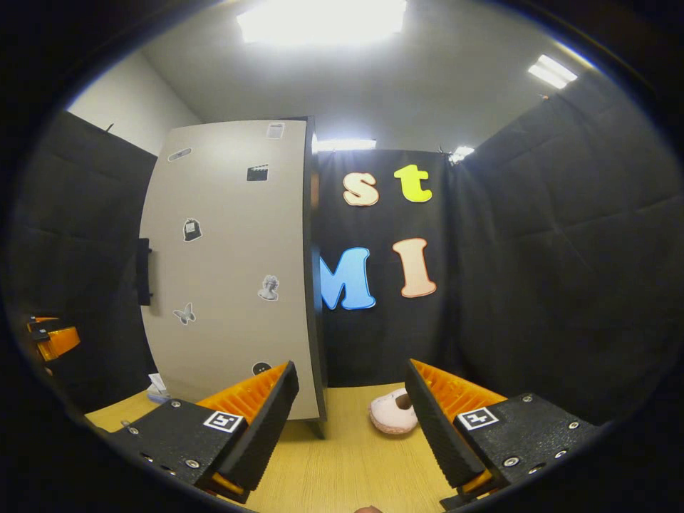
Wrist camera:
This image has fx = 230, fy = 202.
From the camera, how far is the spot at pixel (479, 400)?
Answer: 7.4cm.
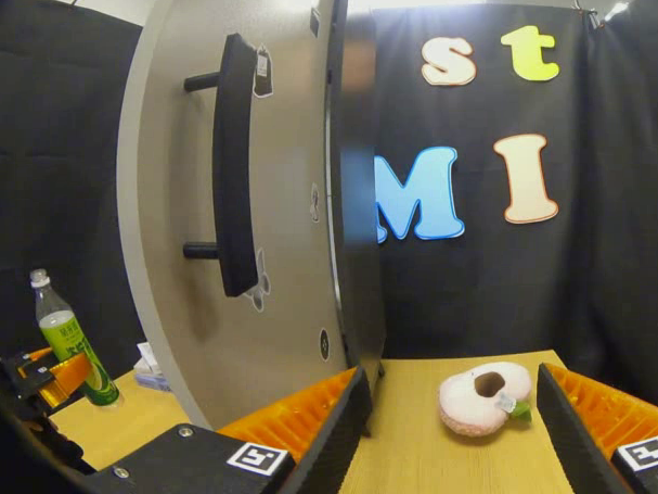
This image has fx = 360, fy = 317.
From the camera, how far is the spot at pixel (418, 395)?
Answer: 67.2cm.
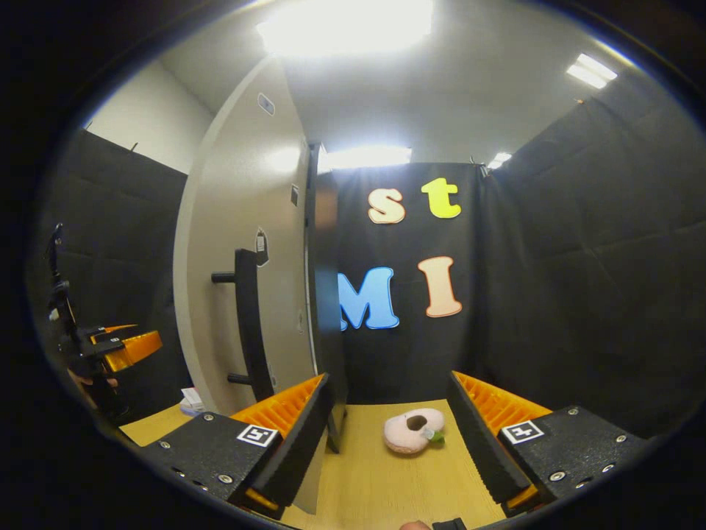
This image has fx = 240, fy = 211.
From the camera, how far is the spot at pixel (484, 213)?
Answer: 95.8cm.
